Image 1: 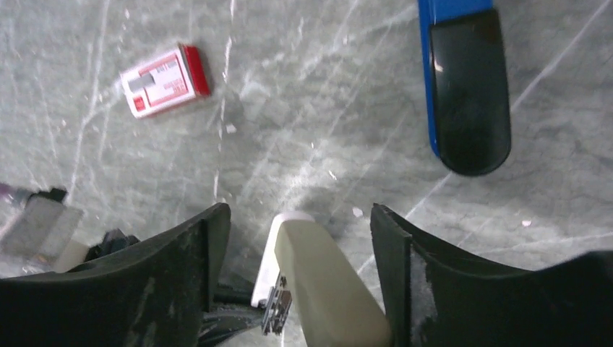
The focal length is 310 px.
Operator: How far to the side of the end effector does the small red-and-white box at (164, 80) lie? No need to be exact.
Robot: left by 10 cm
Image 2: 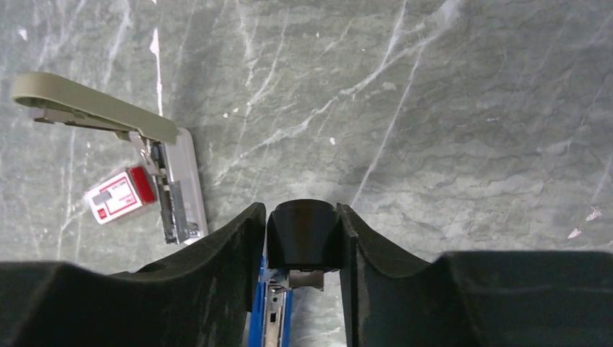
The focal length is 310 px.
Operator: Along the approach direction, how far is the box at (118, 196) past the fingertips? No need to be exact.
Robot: 9 cm
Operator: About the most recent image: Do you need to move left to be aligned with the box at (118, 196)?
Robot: yep
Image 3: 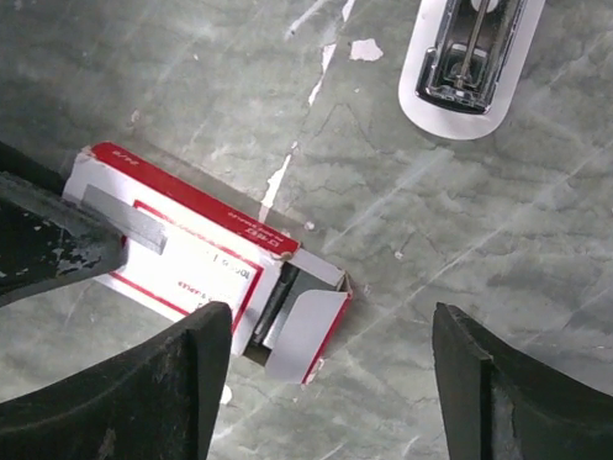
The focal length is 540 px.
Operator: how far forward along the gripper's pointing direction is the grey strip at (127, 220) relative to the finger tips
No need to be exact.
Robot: 3 cm
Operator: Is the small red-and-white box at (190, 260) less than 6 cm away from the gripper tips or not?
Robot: yep
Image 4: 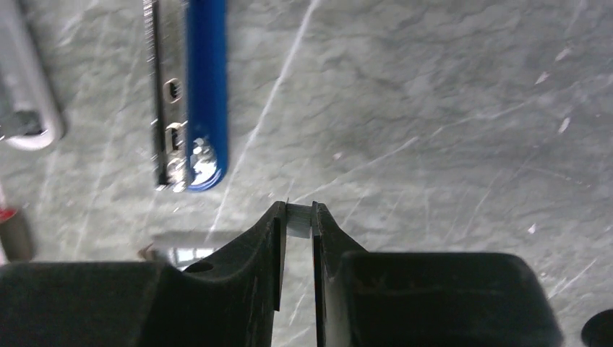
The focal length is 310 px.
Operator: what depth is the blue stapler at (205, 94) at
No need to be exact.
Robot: 16 cm
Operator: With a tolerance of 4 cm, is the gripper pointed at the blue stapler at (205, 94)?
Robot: nope
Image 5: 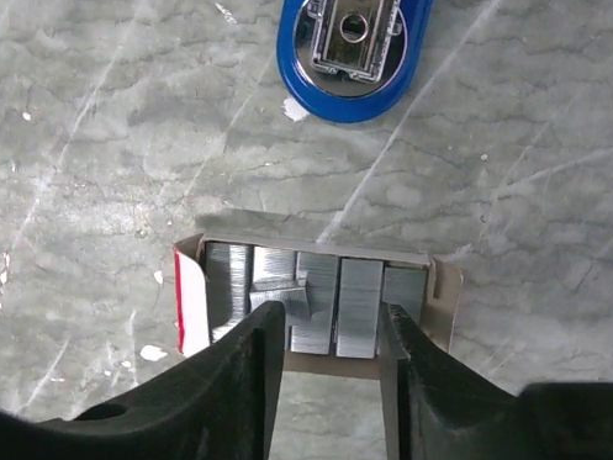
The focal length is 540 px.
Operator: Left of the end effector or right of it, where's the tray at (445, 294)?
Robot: right
